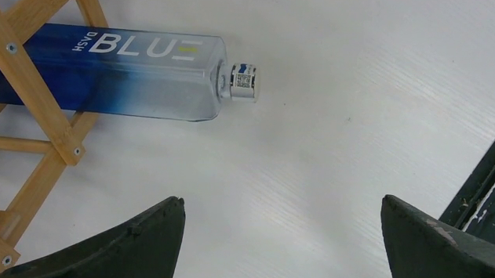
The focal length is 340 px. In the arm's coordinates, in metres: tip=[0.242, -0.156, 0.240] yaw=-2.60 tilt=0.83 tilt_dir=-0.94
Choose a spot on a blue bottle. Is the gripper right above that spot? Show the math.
Blue bottle: at (114, 71)
Spot straight below the gripper: (304, 163)
Error right in the picture ~ -0.150 m
Error up in the picture ~ 0.084 m
Picture right, in the arm's axes = (cos(yaw), sin(yaw)) = (cos(-2.60), sin(-2.60)) = (-0.857, -0.516)
Picture up, in the arm's axes = (-sin(yaw), cos(yaw)) = (0.516, -0.857)
Move = error right * picture right + error up * picture up = -0.150 * (-0.857, -0.516) + 0.084 * (0.516, -0.857) = (0.172, 0.005) m
New position = tip + move = (0.242, -0.156) + (0.172, 0.005) = (0.414, -0.151) m
Length of the move = sqrt(0.172**2 + 0.005**2) = 0.172 m
Lined up (within 0.02 m)? 0.172 >= 0.02, so no
